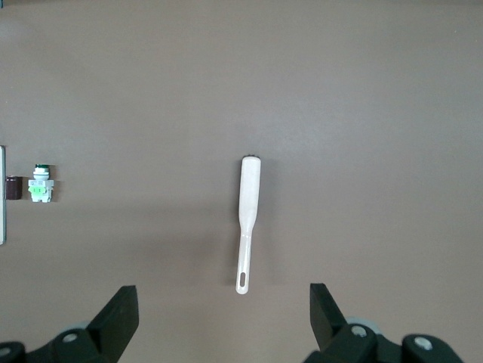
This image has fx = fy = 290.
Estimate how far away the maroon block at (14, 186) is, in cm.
65.2
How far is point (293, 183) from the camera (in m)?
0.65
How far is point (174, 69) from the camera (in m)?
0.63
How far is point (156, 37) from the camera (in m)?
0.63
